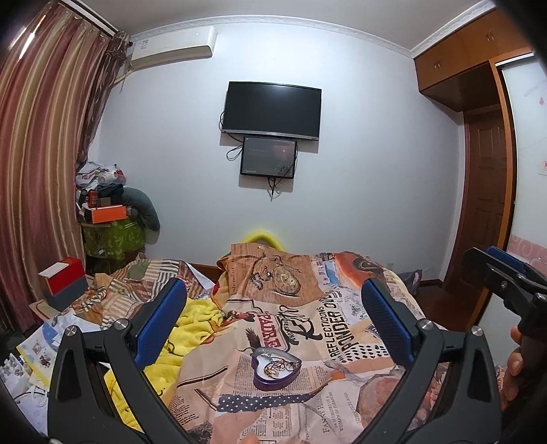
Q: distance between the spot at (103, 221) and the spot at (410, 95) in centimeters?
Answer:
The segment joining the spot at (103, 221) and the spot at (410, 95) has a length of 284 cm.
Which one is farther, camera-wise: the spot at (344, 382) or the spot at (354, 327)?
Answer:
Comparing how far the spot at (344, 382) and the spot at (354, 327) are from the camera, the farther is the spot at (354, 327).
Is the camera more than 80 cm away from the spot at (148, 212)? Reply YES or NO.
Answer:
YES
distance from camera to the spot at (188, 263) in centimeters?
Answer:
The spot at (188, 263) has a depth from the camera of 105 cm.
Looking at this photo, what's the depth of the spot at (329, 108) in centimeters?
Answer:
In camera coordinates, the spot at (329, 108) has a depth of 150 cm.
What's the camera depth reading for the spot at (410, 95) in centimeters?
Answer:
Seen from the camera, the spot at (410, 95) lies at a depth of 146 cm.
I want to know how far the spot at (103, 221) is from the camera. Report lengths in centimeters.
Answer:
In camera coordinates, the spot at (103, 221) has a depth of 113 cm.
